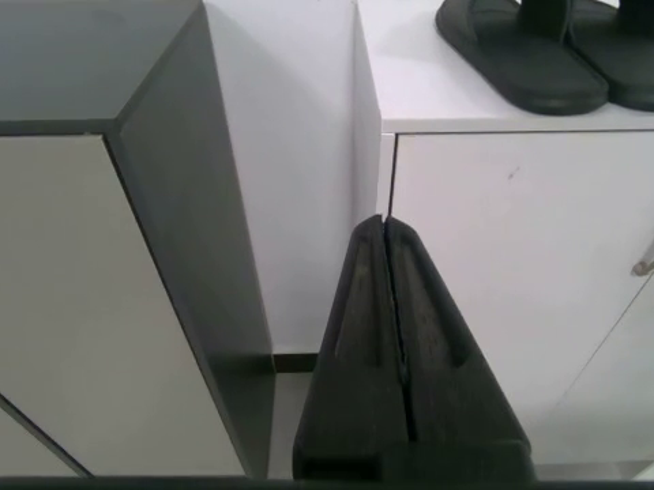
Q: Tell me the distance from the camera to the spot at column 634, row 449. In inches, please. Digits only.
A: 27
Q: does the spot at column 214, row 105 sit closer to the lens than the spot at column 134, row 150 does
A: no
Q: Can you tell if the dark cabinet located at column 172, row 245 is closer to the camera than the spot at column 303, row 157?
A: yes
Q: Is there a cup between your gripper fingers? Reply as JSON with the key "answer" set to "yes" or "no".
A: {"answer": "no"}
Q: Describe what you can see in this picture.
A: A closed black gripper points toward a narrow gap between a grey cabinet on the left and a white cabinet on the right, with dark footwear on top of the white one.
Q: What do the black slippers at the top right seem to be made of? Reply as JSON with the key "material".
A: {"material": "rubber or foam"}
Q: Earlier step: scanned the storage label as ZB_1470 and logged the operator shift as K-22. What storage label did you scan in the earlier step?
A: It was ZB_1470.
